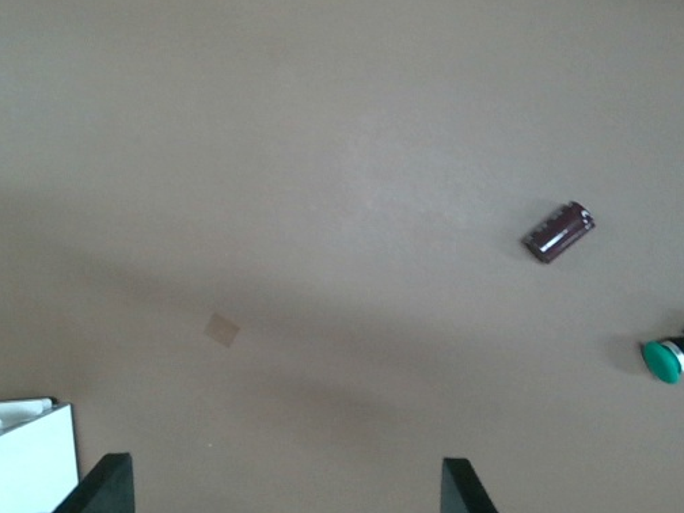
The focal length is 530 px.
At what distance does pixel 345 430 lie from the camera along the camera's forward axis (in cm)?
49.3

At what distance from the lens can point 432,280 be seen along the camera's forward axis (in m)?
0.482

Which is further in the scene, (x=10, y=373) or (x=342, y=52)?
(x=10, y=373)

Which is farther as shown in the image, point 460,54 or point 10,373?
point 10,373

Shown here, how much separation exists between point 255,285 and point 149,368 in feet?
0.449

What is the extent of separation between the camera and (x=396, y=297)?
48.5cm

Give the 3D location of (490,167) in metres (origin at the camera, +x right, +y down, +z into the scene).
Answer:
(0.132, -0.079, 0.475)

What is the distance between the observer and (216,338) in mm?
502

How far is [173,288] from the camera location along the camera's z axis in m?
0.505

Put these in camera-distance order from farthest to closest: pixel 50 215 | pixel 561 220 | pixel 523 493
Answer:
pixel 50 215 → pixel 523 493 → pixel 561 220

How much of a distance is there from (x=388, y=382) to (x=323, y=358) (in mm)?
64

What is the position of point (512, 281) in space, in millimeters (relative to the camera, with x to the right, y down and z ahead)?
(153, 23, 476)

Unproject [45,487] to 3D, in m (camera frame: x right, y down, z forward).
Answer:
(-0.269, 0.210, 0.457)

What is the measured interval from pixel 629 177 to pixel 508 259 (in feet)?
0.408

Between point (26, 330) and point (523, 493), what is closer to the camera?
point (523, 493)

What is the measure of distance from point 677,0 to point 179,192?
0.468 meters

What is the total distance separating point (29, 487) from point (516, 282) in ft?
1.520

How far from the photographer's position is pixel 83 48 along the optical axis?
19.94 inches

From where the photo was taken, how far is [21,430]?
0.429 metres

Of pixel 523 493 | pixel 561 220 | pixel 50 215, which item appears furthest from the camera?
pixel 50 215

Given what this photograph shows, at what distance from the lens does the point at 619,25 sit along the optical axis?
18.21 inches

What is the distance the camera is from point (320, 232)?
1.608 ft

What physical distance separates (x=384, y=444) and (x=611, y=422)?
0.205 metres
